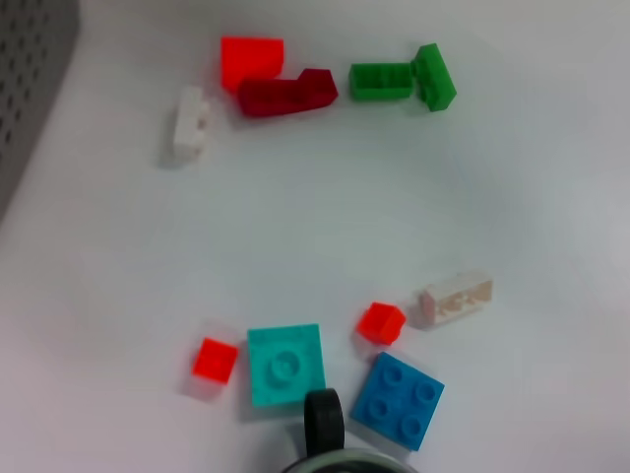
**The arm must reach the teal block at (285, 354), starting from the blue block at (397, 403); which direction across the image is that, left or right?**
left

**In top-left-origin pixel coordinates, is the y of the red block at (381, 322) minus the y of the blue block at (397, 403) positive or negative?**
negative

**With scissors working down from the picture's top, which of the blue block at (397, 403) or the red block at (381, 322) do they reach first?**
the red block

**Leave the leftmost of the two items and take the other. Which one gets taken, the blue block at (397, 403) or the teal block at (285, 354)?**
the blue block

